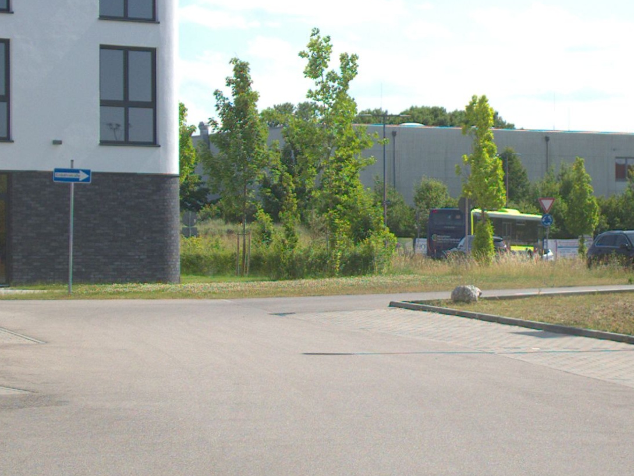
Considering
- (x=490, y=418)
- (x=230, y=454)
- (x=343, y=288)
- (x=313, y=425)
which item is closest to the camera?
(x=230, y=454)

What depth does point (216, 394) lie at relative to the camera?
666 inches

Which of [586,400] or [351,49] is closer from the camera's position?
[586,400]

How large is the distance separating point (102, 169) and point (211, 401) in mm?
26974

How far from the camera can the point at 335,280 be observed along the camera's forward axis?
47.5 meters

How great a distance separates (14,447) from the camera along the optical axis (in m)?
12.8

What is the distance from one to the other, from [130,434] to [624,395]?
19.3 ft

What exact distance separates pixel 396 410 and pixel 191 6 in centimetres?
3731

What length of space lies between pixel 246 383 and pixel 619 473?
22.4ft

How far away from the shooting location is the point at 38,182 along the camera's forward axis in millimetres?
49838

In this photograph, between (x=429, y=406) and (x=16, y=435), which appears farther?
(x=429, y=406)

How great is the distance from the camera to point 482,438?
13.9 meters

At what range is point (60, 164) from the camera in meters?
50.2

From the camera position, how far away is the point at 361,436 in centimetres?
1391

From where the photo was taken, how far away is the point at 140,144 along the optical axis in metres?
51.4

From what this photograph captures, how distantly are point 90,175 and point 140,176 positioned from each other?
8637 mm

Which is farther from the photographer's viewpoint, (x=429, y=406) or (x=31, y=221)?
(x=31, y=221)

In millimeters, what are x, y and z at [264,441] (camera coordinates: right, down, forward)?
(-349, 1350, 13315)

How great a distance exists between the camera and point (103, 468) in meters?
11.8

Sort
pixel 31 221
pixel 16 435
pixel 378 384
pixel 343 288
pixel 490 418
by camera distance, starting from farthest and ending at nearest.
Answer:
pixel 31 221 > pixel 343 288 > pixel 378 384 > pixel 490 418 > pixel 16 435

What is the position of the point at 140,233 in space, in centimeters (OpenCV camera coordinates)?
(-453, -10, 5132)

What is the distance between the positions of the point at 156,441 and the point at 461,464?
2205 millimetres

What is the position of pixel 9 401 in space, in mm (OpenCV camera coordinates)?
(-2442, 1284, 15828)
